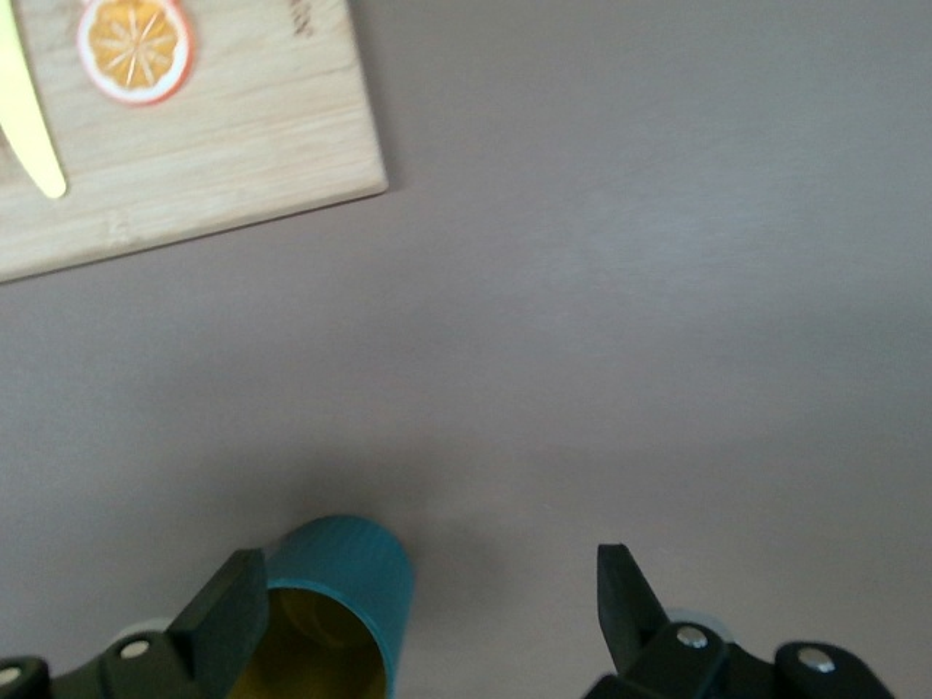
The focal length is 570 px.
sideways alignment to the bamboo cutting board located at column 267, row 134 (millimetres): left by 92
jaw tips to the bamboo cutting board located at column 267, row 134 forward along the gripper's pointing direction (millimetres): 145
